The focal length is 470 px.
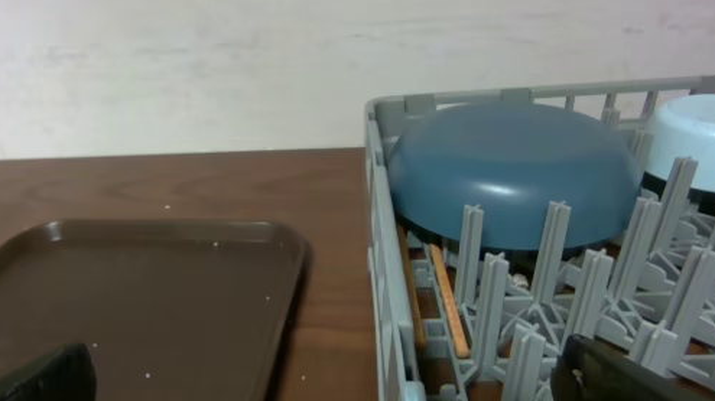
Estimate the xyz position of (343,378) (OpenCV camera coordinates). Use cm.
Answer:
(-1.0, 11.5, 29.9)

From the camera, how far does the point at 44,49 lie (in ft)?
1.89

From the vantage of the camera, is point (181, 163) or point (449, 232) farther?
point (181, 163)

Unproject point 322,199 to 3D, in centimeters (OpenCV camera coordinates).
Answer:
(-3.8, -0.1, 50.7)

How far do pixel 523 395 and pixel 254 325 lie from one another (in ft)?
0.63

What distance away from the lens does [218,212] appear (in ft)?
1.61

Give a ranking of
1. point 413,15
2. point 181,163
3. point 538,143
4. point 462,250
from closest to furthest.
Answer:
point 462,250
point 538,143
point 413,15
point 181,163

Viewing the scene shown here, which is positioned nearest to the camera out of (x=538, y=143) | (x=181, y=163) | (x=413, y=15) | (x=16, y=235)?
(x=538, y=143)

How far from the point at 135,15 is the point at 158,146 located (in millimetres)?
173

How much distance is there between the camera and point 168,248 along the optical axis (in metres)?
0.43

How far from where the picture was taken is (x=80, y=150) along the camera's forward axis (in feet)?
2.11

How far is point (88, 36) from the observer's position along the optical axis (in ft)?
1.85

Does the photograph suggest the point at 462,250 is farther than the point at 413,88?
No

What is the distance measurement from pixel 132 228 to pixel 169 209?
0.170 ft

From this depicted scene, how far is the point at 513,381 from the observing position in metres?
0.22

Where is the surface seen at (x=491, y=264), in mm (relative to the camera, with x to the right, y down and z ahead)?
(70, 34, 254)

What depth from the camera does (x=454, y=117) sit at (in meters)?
0.42

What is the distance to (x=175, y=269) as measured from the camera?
40.2 centimetres

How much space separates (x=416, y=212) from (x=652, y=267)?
170 millimetres

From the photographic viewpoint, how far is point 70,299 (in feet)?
1.21

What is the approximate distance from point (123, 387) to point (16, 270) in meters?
0.21

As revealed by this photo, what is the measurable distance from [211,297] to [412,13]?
1.266 ft

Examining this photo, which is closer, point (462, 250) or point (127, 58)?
point (462, 250)
